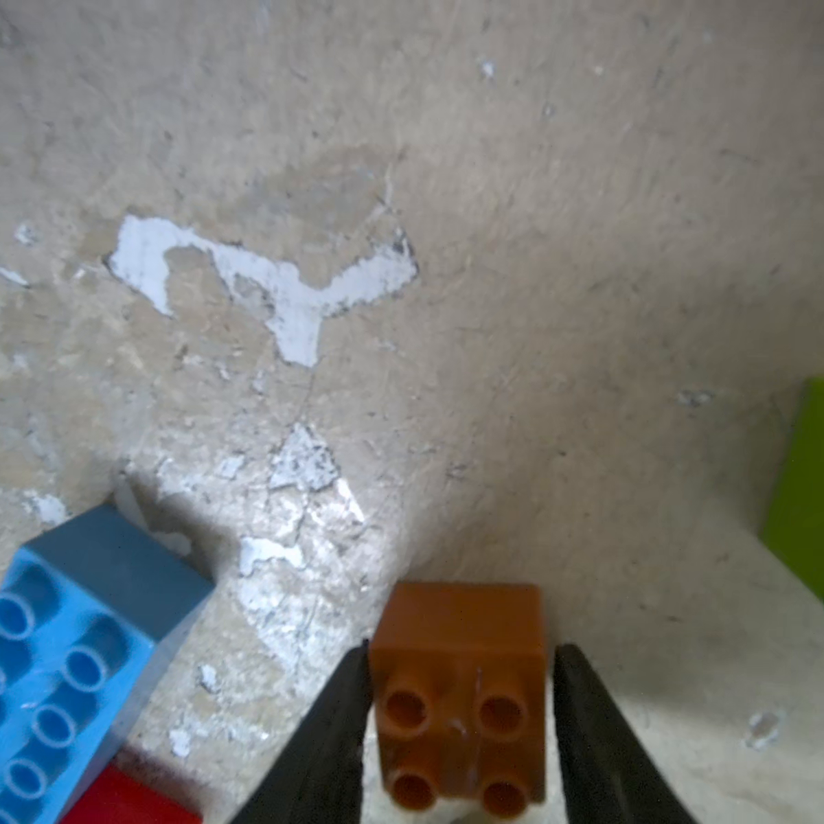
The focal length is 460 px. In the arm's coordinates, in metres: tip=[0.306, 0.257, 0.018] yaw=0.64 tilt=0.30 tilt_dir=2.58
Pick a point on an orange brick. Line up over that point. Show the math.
Orange brick: at (459, 699)
Spot straight below the gripper: (461, 674)
Error right in the image ≈ 0.001 m
Error up in the image ≈ 0.004 m
Image right, in the arm's axes = (cos(yaw), sin(yaw)) = (cos(0.64), sin(0.64)) = (0.802, 0.597)
Image up, in the arm's axes = (-sin(yaw), cos(yaw)) = (-0.597, 0.802)
Move = error right · image right + error up · image up = 0.001 · (0.802, 0.597) + 0.004 · (-0.597, 0.802) = (-0.002, 0.004) m
New position = tip + move = (0.306, 0.257) + (-0.002, 0.004) = (0.304, 0.261) m
Distance to move = √((-0.002)² + 0.004²) = 0.004 m
Lined up before the move (within 0.02 m)? 0.004 < 0.02, so yes
